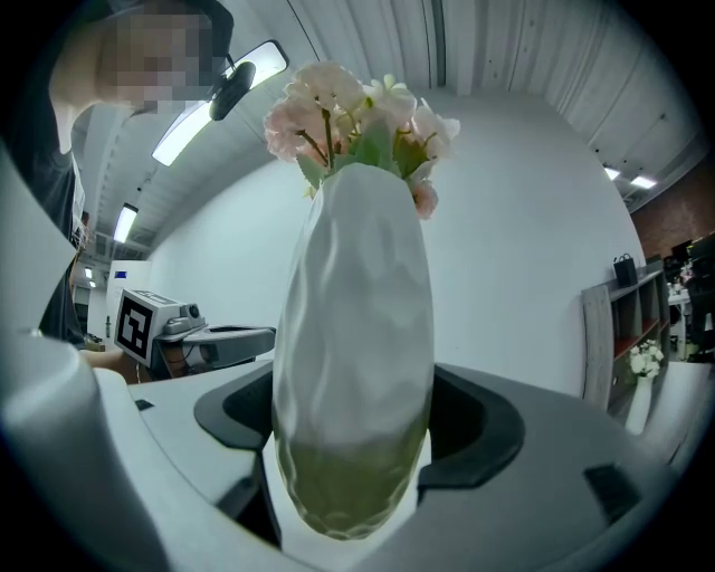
Estimate how far from the lens point [441, 189] is. Measure in m.
About 0.42 metres.
Estimate how far from the lens point [486, 301] is. Measure in m.
About 0.36 metres.
Estimate how far from the lens point [467, 162] is. Measure in m.
About 0.40 metres.
Estimate how far from the lens point [213, 219] is. Measure in m.
About 0.81 metres.
Estimate how far from the lens point [457, 239] is. Measure in m.
About 0.40 metres.
Estimate how far from the lens point [253, 287] is. Measure in m.
About 0.60 metres.
What distance separates point [453, 335] from the camera, in m?
About 0.37 metres.
Quick check: how far is point [457, 239] from point [253, 287], in m?
About 0.72 metres.
